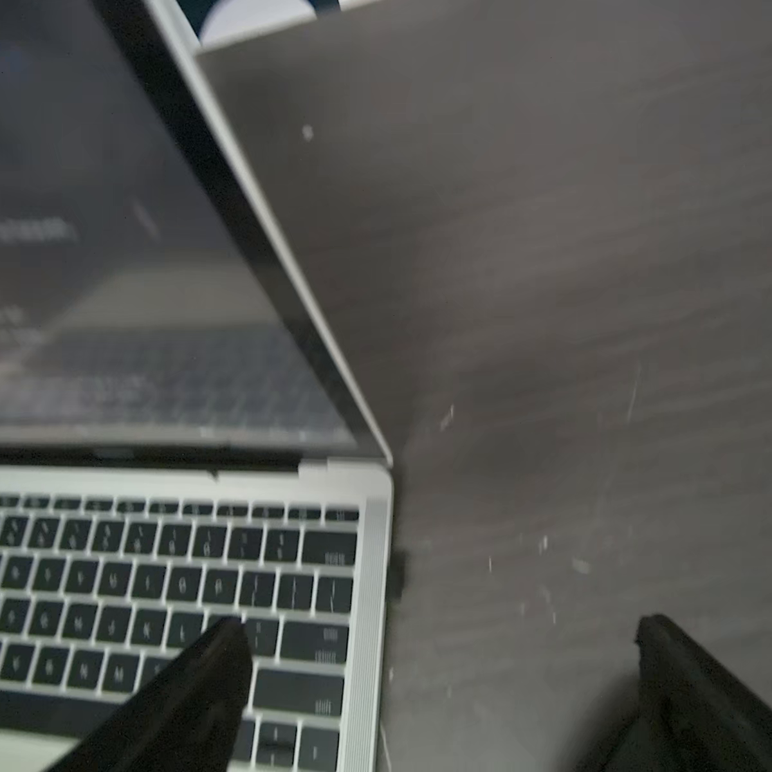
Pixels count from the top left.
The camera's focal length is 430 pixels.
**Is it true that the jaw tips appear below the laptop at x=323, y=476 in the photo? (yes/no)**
Yes.

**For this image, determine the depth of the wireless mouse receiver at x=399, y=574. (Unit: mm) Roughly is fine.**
202 mm.

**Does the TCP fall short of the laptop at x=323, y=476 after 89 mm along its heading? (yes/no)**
Yes.

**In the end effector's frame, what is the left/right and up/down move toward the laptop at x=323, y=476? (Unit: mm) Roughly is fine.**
65 mm to the left, 45 mm down.

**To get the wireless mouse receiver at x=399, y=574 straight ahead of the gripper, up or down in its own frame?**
Down.

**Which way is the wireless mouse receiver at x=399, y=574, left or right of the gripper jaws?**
Left.

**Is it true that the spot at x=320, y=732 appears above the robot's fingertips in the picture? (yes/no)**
No.

